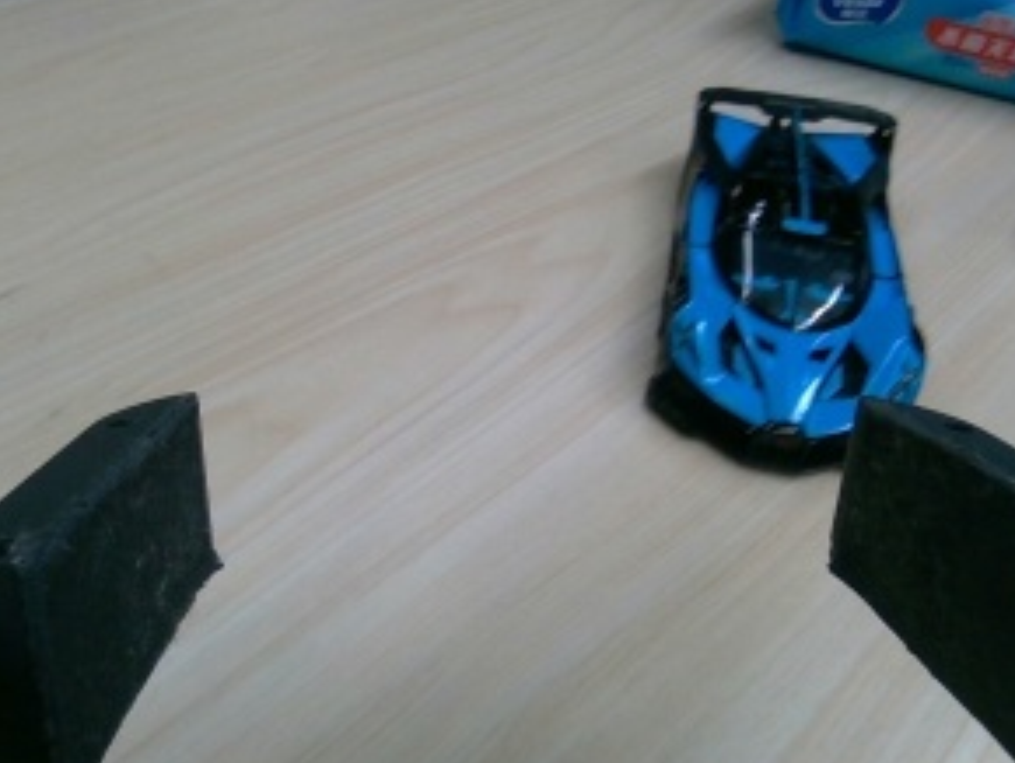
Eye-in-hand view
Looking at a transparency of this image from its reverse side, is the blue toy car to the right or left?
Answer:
left
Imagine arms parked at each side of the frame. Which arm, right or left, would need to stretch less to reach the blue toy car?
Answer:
right
